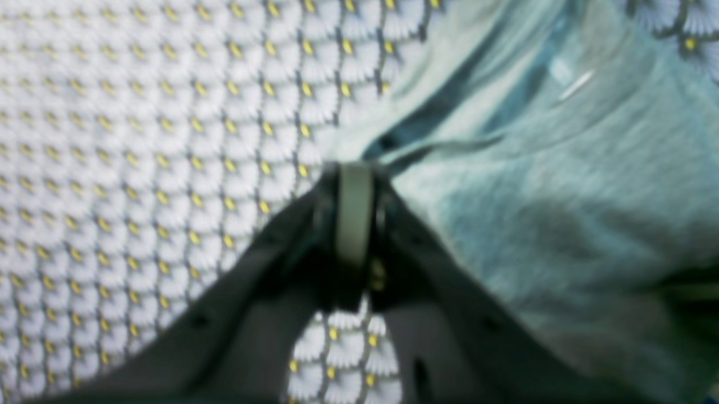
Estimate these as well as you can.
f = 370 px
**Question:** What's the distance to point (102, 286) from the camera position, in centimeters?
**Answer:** 27.7cm.

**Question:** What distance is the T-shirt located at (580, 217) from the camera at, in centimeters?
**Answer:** 18.6cm.

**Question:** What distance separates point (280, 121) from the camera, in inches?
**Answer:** 9.4in.

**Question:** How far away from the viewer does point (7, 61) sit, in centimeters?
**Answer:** 28.5cm.

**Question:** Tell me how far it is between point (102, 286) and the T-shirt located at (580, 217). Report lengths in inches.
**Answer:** 13.0in.

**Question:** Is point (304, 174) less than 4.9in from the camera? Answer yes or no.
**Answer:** No.

